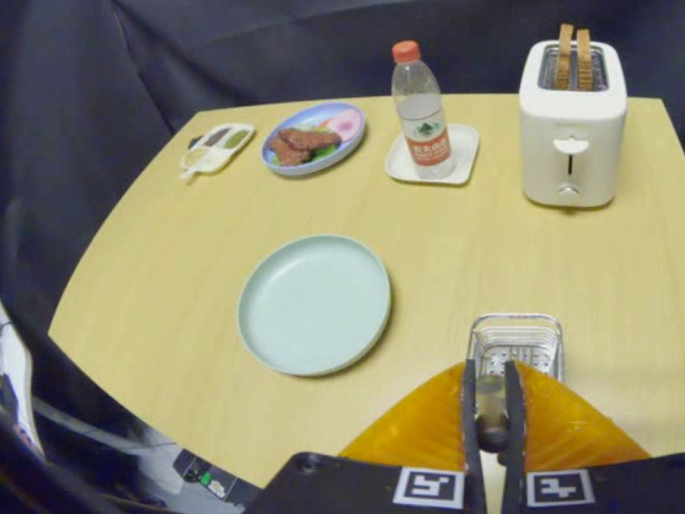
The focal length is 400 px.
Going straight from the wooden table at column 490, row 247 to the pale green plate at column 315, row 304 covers 23.3 centimetres.
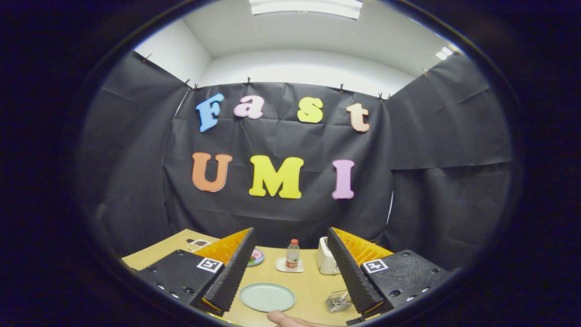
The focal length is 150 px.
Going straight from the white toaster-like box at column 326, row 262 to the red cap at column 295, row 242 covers 18.1 centimetres.
